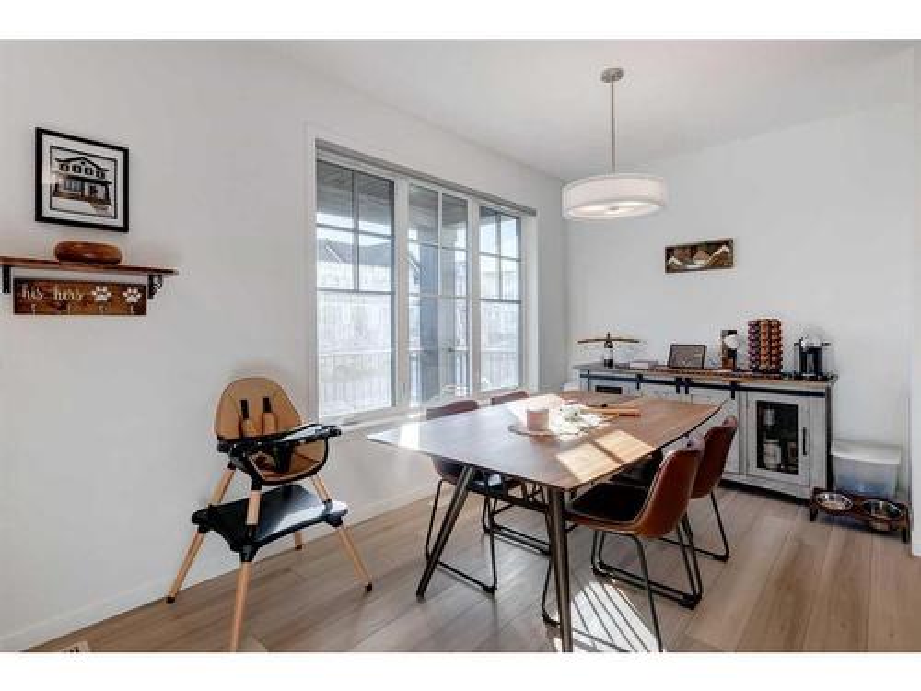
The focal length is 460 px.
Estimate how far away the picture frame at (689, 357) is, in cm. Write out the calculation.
Edges: (668, 355), (706, 356)
Physical span ≈ 32.1 cm
Span in pixels = √((706 − 668)² + (356 − 355)²) = 38 px
Distance = focal length × physical span ÷ span in pixels = 460 × 32.1 ÷ 38 = 388.6 cm
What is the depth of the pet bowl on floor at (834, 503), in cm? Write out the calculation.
Edges: (816, 498), (853, 505)
Physical span ≈ 22.9 cm
Span in pixels = √((853 − 816)² + (505 − 498)²) = 38 px
Distance = focal length × physical span ÷ span in pixels = 460 × 22.9 ÷ 38 = 277.2 cm
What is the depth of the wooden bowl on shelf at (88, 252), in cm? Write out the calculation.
Edges: (53, 249), (122, 256)
Physical span ≈ 27.0 cm
Span in pixels = √((122 − 53)² + (256 − 249)²) = 69 px
Distance = focal length × physical span ÷ span in pixels = 460 × 27.0 ÷ 69 = 180.0 cm
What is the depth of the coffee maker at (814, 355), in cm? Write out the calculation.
Edges: (812, 337), (812, 379)
Physical span ≈ 29.5 cm
Span in pixels = 379 − 337 = 42 px
Distance = focal length × physical span ÷ span in pixels = 460 × 29.5 ÷ 42 = 323.1 cm
